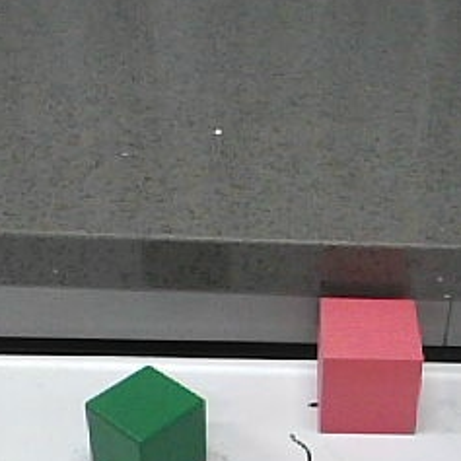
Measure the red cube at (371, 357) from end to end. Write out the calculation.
Real span ≈ 8.1 cm
Endpoints: (371, 300), (371, 432)
Apparent span = 432 - 300 = 132 px
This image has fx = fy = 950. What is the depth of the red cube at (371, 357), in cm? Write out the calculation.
Distance = focal length * real span / apparent span = 950 * 8.1 / 132 = 58.3 cm
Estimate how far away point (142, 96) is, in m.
0.76
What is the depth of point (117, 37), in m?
0.86
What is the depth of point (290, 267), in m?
0.60
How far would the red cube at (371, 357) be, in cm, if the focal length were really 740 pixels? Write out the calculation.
Distance = focal length * real span / apparent span = 740 * 8.1 / 132 = 45.4 cm
